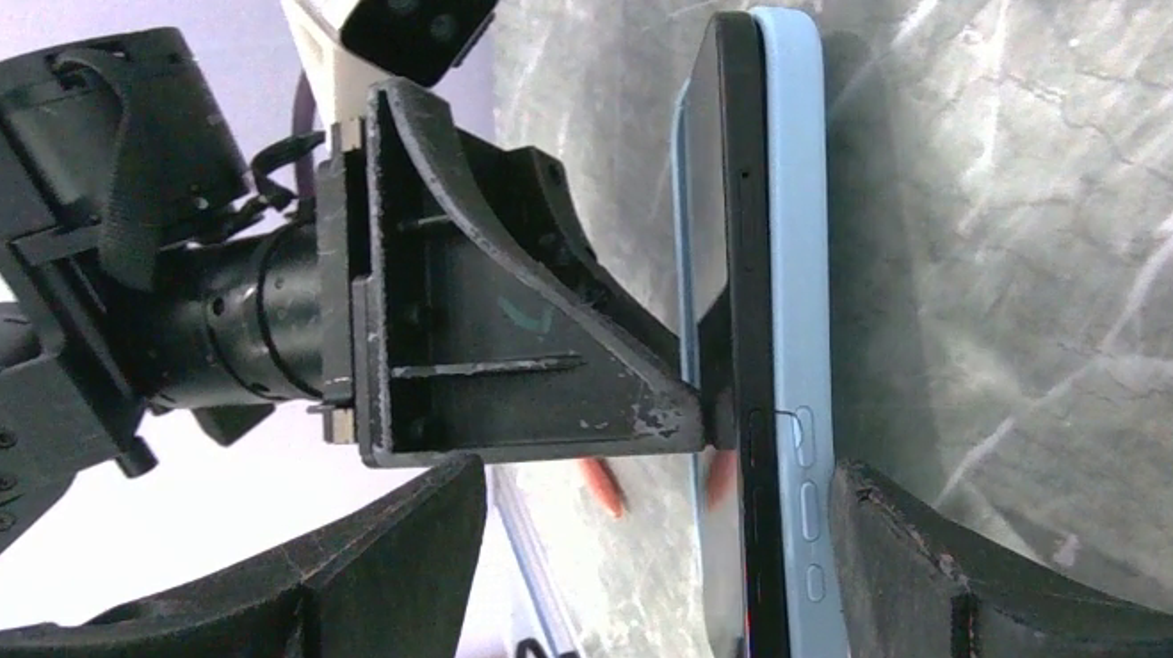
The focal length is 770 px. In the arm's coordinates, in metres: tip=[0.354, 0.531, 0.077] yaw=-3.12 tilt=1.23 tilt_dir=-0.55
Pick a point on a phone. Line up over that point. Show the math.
Phone: pixel (748, 123)
Spot straight below the gripper: (734, 456)
Error right in the picture ≈ -0.010 m
Error up in the picture ≈ 0.063 m
Picture right, in the arm's axes = (cos(yaw), sin(yaw)) = (cos(-3.12), sin(-3.12)) = (-1.000, -0.022)
Picture up, in the arm's axes = (-sin(yaw), cos(yaw)) = (0.022, -1.000)
Move = error right × picture right + error up × picture up = -0.010 × (-1.000, -0.022) + 0.063 × (0.022, -1.000) = (0.011, -0.063) m
New position = tip + move = (0.354, 0.531) + (0.011, -0.063) = (0.365, 0.468) m
Length of the move = √(0.011² + (-0.063)²) = 0.064 m
Already lined up (within 0.02 m)? 0.064 ≥ 0.02, so no
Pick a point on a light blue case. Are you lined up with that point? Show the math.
Light blue case: pixel (791, 34)
Spot straight below the gripper: (734, 456)
Error right in the picture ≈ -0.011 m, ignoring height (the point only appears right of the landing spot because of the viewpoint)
Error up in the picture ≈ 0.079 m
Picture right, in the arm's axes = (cos(yaw), sin(yaw)) = (cos(-3.12), sin(-3.12)) = (-1.000, -0.022)
Picture up, in the arm's axes = (-sin(yaw), cos(yaw)) = (0.022, -1.000)
Move = error right × picture right + error up × picture up = -0.011 × (-1.000, -0.022) + 0.079 × (0.022, -1.000) = (0.013, -0.079) m
New position = tip + move = (0.354, 0.531) + (0.013, -0.079) = (0.367, 0.452) m
Length of the move = √(0.013² + (-0.079)²) = 0.080 m
Lined up (within 0.02 m)? 0.080 ≥ 0.02, so no
